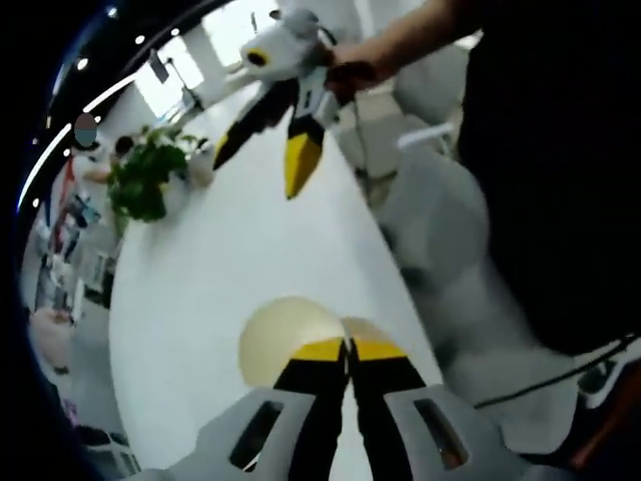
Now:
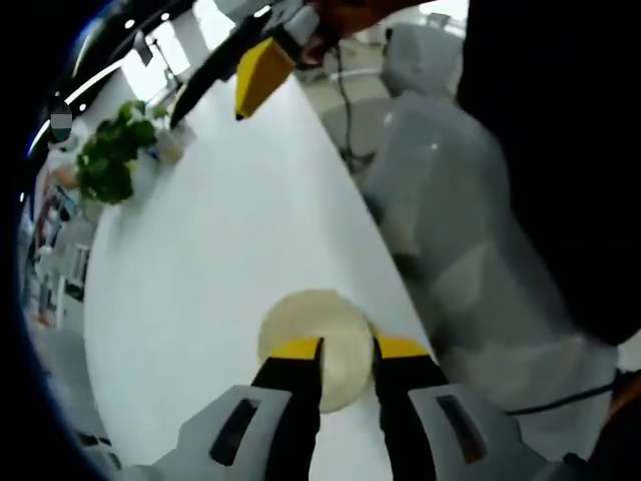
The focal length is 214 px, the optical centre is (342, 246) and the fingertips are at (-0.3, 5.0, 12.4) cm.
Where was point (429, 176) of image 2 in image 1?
[434, 211]
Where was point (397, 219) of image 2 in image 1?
[409, 242]
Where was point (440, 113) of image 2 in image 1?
[441, 167]
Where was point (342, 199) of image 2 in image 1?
[361, 230]
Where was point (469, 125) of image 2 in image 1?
[464, 181]
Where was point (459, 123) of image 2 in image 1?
[456, 179]
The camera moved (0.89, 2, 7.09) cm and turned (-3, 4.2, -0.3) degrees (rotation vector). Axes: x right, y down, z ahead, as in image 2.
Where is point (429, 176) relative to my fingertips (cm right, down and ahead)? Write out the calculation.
Same point in image 1: (434, 211)
Lens distortion: too large to triangulate
Depth by eye ≈ 20.4 cm
Right of the camera ≈ 9.1 cm
Down from the camera ≈ -7.4 cm
Offset = (right, down, depth) - fingertips = (9.1, -7.4, 20.4) - (-0.3, 5.0, 12.4) = (9.4, -12.4, 8.0) cm
Between the fingers? no
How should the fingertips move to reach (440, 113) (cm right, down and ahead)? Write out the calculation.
Same point in image 1: (441, 167)
Lens distortion: too large to triangulate
Depth by eye ≈ 16.2 cm
Right of the camera ≈ 9.5 cm
Down from the camera ≈ -12.9 cm
Offset = (right, down, depth) - fingertips = (9.5, -12.9, 16.2) - (-0.3, 5.0, 12.4) = (9.8, -17.9, 3.8) cm
Between the fingers? no
